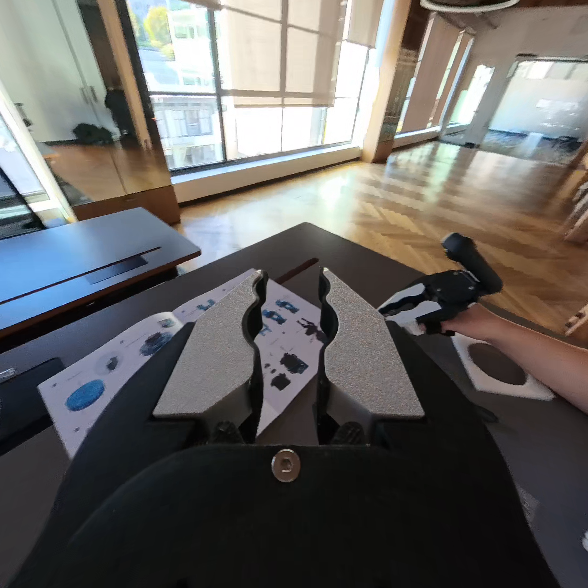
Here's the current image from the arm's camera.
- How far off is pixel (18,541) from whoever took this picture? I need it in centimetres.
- 24.1 cm
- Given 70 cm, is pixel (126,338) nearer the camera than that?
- yes
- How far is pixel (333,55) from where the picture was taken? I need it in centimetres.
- 421.3 cm
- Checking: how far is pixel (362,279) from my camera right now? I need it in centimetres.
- 60.3 cm
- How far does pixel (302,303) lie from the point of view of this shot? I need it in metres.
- 0.526 m
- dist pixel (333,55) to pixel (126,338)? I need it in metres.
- 5.710 m
